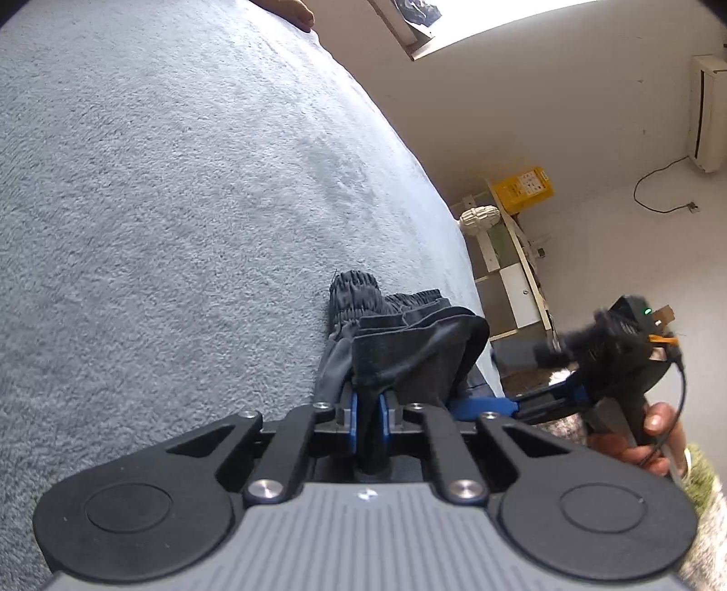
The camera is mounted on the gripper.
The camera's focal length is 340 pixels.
Input: how far away is pixel [615, 182] from the camera in this shot
Tell me briefly.
Output: Depth: 153.3 centimeters.
Input: Note to self: check how much farther pixel [264, 275] is from the camera than pixel [121, 280]. Tell me briefly.
Output: Roughly 7.1 centimeters.
Input: How far does pixel [224, 390] lie from the point of view of this shot? Answer in a sentence.
Output: That's 12.2 centimeters.
Input: closer one? pixel [134, 214] / pixel [309, 269]
Tell me briefly.
Output: pixel [134, 214]
Input: Estimate the true distance between pixel [615, 182] and pixel [134, 214]. Tell me briefly.
Output: About 226.0 centimeters.
Input: depth from camera for pixel [494, 296]
Tell me briefly.
Output: Depth: 137.3 centimeters.
